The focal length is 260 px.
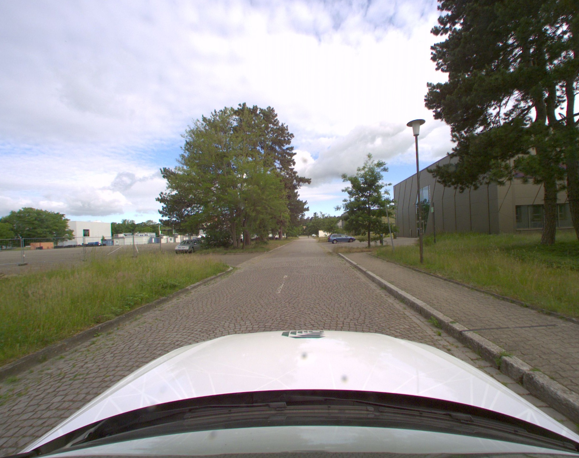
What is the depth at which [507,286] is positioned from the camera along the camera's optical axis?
530 centimetres

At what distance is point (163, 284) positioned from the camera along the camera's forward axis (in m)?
7.90

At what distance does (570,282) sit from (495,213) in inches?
860

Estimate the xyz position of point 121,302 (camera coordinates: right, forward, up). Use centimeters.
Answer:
(-384, 604, -167)

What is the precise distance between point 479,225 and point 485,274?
916 inches

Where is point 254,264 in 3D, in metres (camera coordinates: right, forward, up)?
(-1.93, 14.55, -1.98)

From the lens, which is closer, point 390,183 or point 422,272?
point 422,272

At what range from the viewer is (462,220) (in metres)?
27.8

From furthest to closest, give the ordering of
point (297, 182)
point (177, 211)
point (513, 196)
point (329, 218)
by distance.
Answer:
point (329, 218)
point (297, 182)
point (177, 211)
point (513, 196)

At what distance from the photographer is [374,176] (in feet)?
66.7

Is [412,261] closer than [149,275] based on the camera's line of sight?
No

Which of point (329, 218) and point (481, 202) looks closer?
point (481, 202)

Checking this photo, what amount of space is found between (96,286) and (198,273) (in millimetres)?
3942

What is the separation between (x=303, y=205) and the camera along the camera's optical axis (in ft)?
192

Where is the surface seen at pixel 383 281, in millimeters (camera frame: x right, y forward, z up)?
(2827, 7583, -1553)

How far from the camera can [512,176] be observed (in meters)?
8.70

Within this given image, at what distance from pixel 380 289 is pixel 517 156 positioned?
7009 mm

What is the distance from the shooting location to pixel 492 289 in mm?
5323

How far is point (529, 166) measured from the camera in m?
7.82

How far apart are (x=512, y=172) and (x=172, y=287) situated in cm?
1196

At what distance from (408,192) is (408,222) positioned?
16.3 ft

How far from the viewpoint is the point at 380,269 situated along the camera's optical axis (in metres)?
9.87

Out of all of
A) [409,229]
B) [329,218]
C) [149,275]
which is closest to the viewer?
[149,275]
